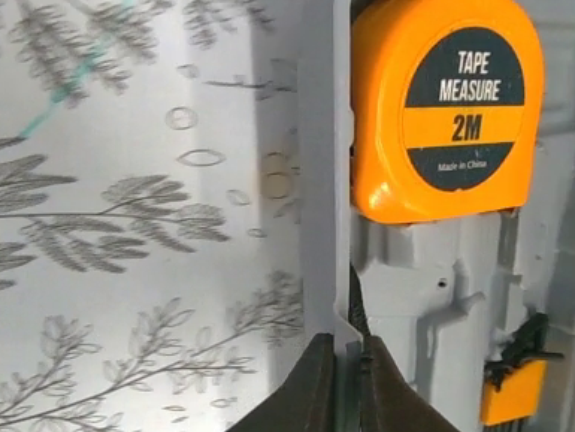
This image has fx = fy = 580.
Judging by eye, pixel (165, 157) is 15 centimeters from the camera.
Judging by eye, pixel (217, 340) is 17 centimeters from the camera.
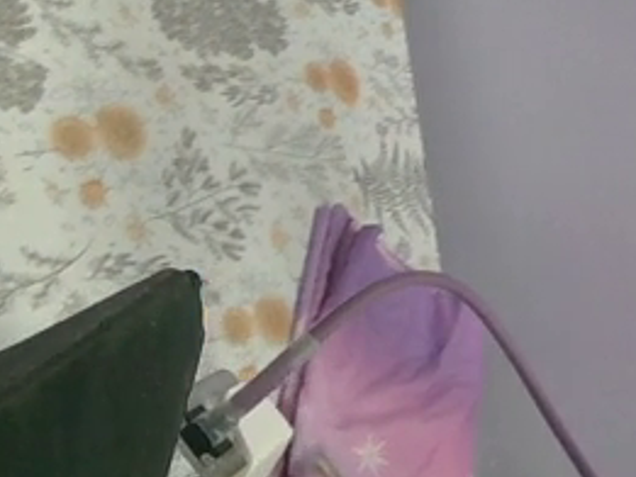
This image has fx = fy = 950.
Judging by eye, pixel (447, 108) is 101 centimeters from the camera.
Judging by eye, pixel (35, 212) is 62 centimeters from the camera.
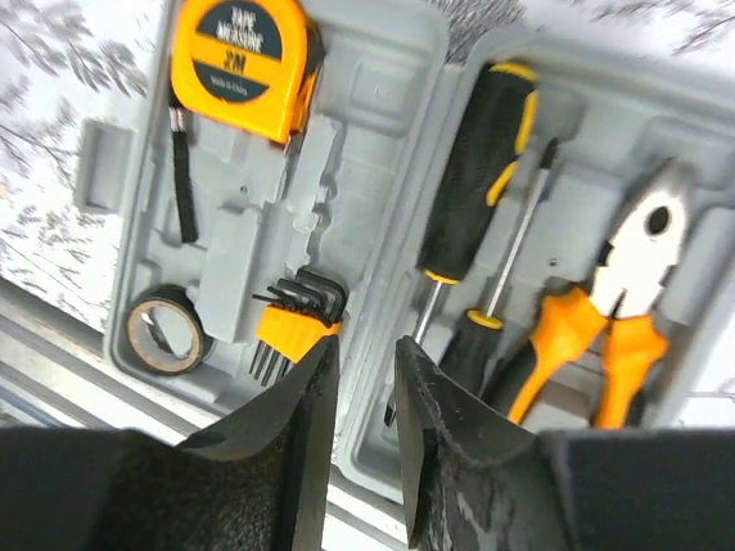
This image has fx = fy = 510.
Judging by eye, pixel (465, 382) is 21 centimeters from the camera.
Judging by eye, pixel (644, 448) is 3 centimeters from the camera.
